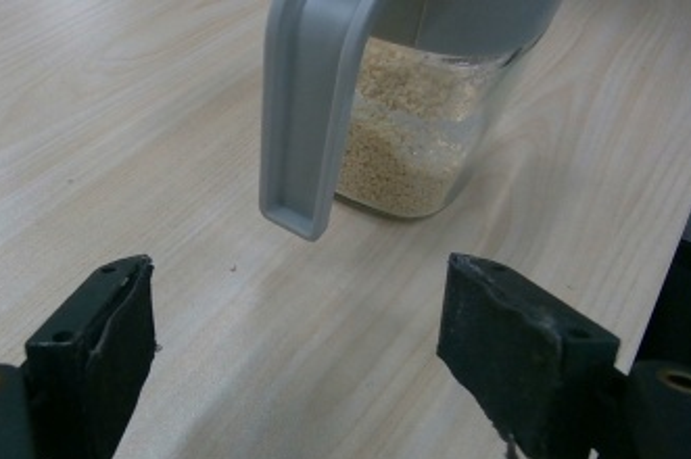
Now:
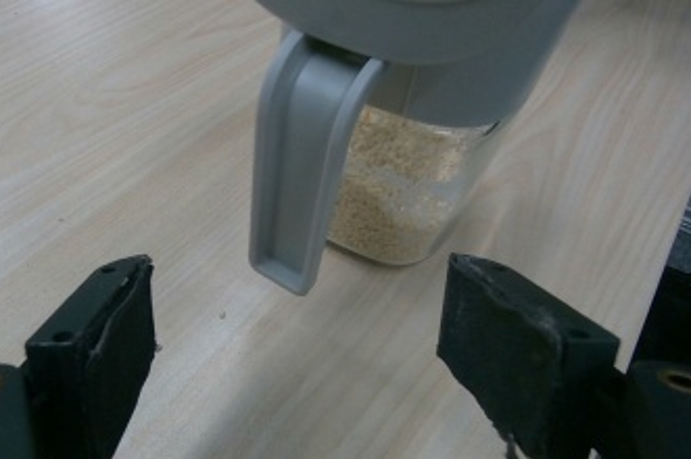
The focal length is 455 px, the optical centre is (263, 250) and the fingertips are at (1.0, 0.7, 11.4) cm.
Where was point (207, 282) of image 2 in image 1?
[218, 237]
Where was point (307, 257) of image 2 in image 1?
[318, 201]
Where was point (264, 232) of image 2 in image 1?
[274, 177]
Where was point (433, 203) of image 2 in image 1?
[446, 146]
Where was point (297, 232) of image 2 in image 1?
[307, 176]
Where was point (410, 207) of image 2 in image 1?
[423, 151]
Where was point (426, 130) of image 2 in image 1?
[438, 69]
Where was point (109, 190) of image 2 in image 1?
[119, 152]
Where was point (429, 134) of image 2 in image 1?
[440, 77]
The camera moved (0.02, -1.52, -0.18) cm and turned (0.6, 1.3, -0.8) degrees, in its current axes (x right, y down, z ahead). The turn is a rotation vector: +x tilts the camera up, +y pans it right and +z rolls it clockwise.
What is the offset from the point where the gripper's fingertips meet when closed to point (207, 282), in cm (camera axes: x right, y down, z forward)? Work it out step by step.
Same point in image 1: (218, 237)
Lens distortion: small
Corrected for the turn = (218, 237) rotated by (-0.6, -1.3, 0.8) degrees = (208, 241)
Shift in y = 241 − 282 = -41 px
Pixels from centre = 241 − 250 = -9 px
Depth = (focal length × move down − pixels from centre × move ahead) / shift = (455 × (-1.52) − (-9) × (-0.18)) / (-41) = (-691.6 − 1.62) / (-41) = -693.22 / (-41) = 16.9 cm
Right of the camera = (x − centre x) × depth / focal length = (207 − 263) × 16.9 / 455 = -2.1 cm
Down from the camera = (y − centre y) × depth / focal length = (282 − 250) × 16.9 / 455 = 1.2 cm
Offset = (right, down, depth) − fingertips = (-2.1, 1.2, 16.9) − (1.0, 0.7, 11.4) = (-3.1, 0.5, 5.5) cm
Would closing now pinch that exact spot? no
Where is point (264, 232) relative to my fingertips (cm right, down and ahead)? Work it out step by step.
Same point in image 1: (274, 177)
Lens distortion: small
Corrected for the turn = (274, 177) rotated by (-0.6, -1.3, 0.8) degrees = (265, 182)
Shift in y = 182 − 232 = -50 px
Pixels from centre = 182 − 250 = -68 px
Depth = (focal length × move down − pixels from centre × move ahead) / shift = (455 × (-1.52) − (-68) × (-0.18)) / (-50) = (-691.6 − 12.24) / (-50) = -703.84 / (-50) = 14.1 cm
Right of the camera = (x − centre x) × depth / focal length = (264 − 263) × 14.1 / 455 = 0.0 cm
Down from the camera = (y − centre y) × depth / focal length = (232 − 250) × 14.1 / 455 = -0.6 cm
Offset = (right, down, depth) − fingertips = (0.0, -0.6, 14.1) − (1.0, 0.7, 11.4) = (-1.0, -1.3, 2.7) cm
Would closing now pinch that exact spot? no
